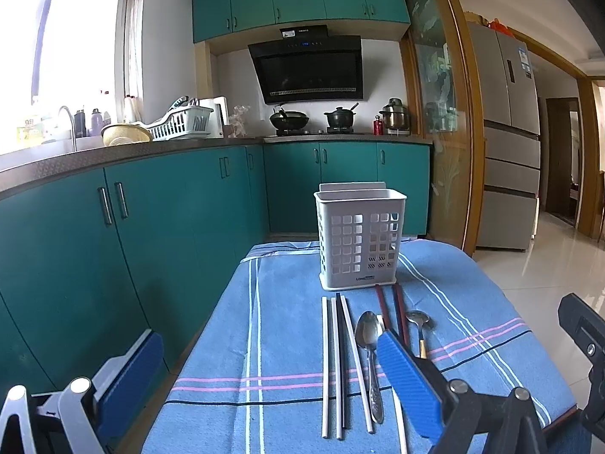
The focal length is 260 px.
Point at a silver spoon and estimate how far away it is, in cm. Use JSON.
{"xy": [369, 348], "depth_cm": 30.2}
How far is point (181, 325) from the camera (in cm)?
92.5
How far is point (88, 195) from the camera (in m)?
0.506
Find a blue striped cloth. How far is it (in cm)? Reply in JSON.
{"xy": [282, 327], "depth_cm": 36.7}
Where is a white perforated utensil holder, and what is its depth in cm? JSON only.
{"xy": [360, 237], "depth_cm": 39.9}
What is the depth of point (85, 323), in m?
0.502
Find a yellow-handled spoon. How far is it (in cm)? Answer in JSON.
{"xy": [418, 322], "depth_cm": 31.9}
